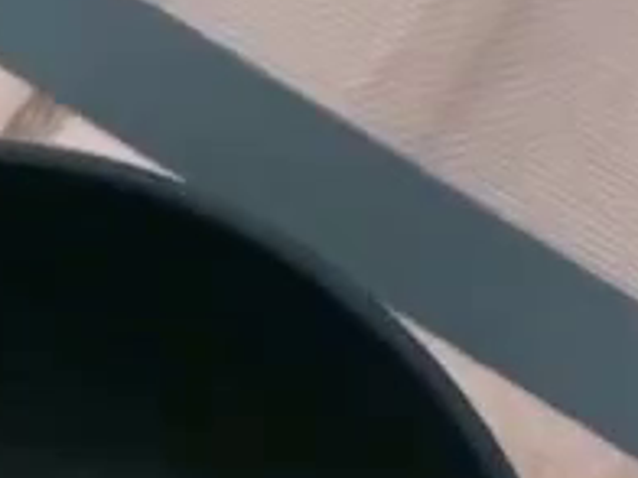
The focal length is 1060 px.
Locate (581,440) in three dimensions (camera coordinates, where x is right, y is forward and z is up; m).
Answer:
(0.047, 0.184, -0.036)

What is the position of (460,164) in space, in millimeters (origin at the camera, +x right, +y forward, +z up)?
(27, 203, 14)

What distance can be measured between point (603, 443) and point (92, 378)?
87 mm

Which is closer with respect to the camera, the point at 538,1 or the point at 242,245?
the point at 242,245

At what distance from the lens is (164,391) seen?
169mm

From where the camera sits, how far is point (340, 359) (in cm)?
14.7

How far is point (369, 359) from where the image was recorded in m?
0.142

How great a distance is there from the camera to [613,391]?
0.609 feet

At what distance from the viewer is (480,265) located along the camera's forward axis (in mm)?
196

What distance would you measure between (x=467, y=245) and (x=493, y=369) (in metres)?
0.024

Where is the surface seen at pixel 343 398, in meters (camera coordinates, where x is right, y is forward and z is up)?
(0.004, 0.151, -0.023)

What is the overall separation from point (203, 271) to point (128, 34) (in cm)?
8.3

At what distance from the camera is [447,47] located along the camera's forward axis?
211 millimetres

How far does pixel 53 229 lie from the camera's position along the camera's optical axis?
0.155 m

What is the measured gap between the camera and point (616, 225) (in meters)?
0.195

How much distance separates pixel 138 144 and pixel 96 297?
0.186 ft

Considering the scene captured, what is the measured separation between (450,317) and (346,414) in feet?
0.157

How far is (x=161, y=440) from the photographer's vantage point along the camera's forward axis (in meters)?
0.175

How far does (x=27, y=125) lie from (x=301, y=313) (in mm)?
91
